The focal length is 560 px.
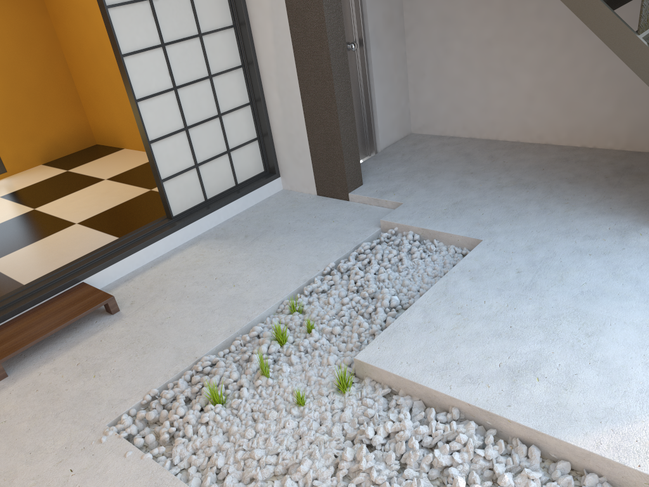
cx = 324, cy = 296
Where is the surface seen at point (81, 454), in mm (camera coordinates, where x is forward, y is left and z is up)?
(2249, 977, -634)

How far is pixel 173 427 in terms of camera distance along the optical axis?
89.8 inches

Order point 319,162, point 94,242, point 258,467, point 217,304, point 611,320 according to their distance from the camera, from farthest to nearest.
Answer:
point 319,162 → point 94,242 → point 217,304 → point 611,320 → point 258,467

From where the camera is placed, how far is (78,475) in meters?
2.15

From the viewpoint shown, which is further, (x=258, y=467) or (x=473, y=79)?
(x=473, y=79)

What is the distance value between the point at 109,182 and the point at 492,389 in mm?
3917

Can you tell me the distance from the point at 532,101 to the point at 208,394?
3.30m

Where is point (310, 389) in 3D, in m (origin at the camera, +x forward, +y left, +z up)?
(2.40, 0.06, -0.40)

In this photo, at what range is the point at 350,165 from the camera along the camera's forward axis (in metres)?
3.94

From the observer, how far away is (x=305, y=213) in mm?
3966

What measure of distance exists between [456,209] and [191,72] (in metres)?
1.95

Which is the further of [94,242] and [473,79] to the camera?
[473,79]

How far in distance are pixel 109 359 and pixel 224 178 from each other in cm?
180

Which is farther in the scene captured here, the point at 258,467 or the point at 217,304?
the point at 217,304

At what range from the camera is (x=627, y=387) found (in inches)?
80.2

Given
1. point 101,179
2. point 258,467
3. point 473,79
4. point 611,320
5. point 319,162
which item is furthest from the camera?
point 101,179

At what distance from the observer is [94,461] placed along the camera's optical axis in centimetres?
221

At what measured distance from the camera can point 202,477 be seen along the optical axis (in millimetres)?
2108

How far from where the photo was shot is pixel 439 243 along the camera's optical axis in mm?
3322

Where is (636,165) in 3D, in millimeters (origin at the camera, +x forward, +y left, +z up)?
(3676, -2051, 862)

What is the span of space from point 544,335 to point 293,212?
2.16 m

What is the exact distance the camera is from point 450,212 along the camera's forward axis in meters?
3.50

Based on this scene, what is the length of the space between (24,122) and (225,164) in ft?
8.90
